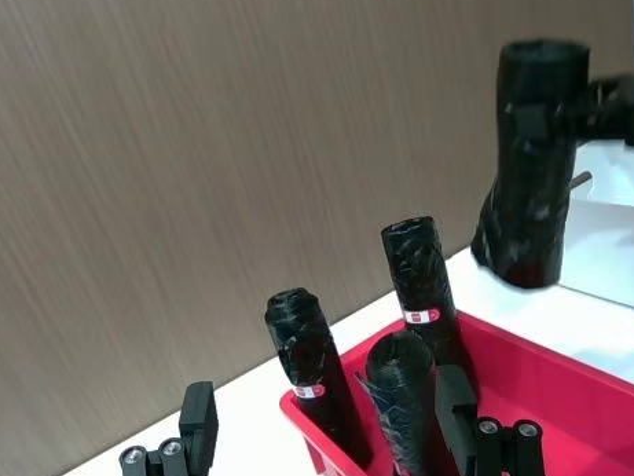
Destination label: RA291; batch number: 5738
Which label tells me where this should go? It should go to the place labelled RA291.
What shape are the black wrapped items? Roughly cylindrical
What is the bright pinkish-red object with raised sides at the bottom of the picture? A plastic bin
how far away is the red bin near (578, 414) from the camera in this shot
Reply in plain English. 15.6 inches or so.
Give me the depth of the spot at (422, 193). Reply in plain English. Around 26.8 inches.
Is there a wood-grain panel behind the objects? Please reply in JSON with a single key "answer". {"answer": "yes"}
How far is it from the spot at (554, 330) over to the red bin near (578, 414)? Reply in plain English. Roughly 5.9 inches in a straight line.
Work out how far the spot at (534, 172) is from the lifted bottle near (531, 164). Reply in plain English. 0.2 inches or so.
